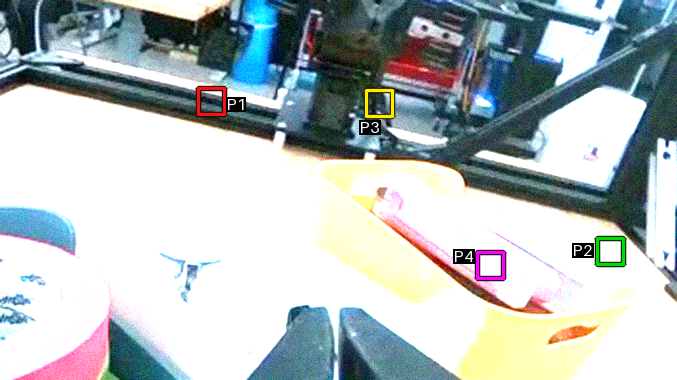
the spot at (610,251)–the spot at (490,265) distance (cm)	33.2
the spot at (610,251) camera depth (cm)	67.8
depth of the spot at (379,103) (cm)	77.4
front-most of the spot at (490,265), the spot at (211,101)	spot at (490,265)
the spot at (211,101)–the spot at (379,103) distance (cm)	21.0
